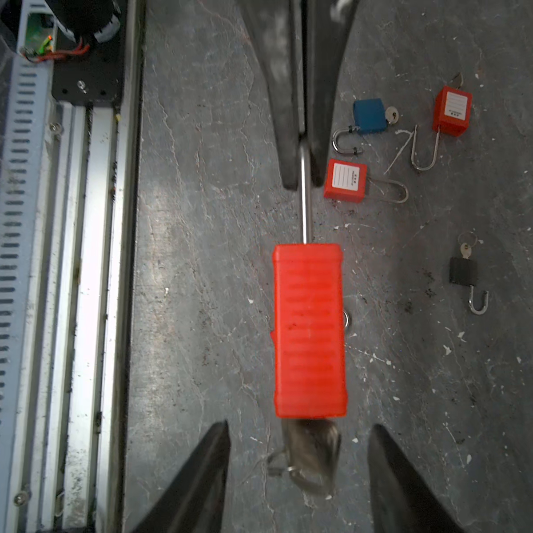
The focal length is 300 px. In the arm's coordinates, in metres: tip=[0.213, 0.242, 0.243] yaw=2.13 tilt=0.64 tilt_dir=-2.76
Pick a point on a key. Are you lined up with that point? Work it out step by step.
Key: pixel (313, 450)
Spot straight below the gripper: (295, 438)
Offset right in the image: about 0.006 m
Offset up in the image: about -0.002 m
Image right, in the arm's axes = (cos(yaw), sin(yaw)) = (cos(2.13), sin(2.13)) = (-0.531, 0.848)
Image up, in the arm's axes = (-sin(yaw), cos(yaw)) = (-0.848, -0.531)
Move = offset right * image right + offset up * image up = 0.006 * (-0.531, 0.848) + (-0.002) * (-0.848, -0.531) = (-0.001, 0.006) m
New position = tip + move = (0.213, 0.242) + (-0.001, 0.006) = (0.212, 0.248) m
Length of the move = sqrt((-0.001)^2 + 0.006^2) = 0.006 m
Lined up (within 0.02 m)? 0.006 < 0.02, so yes
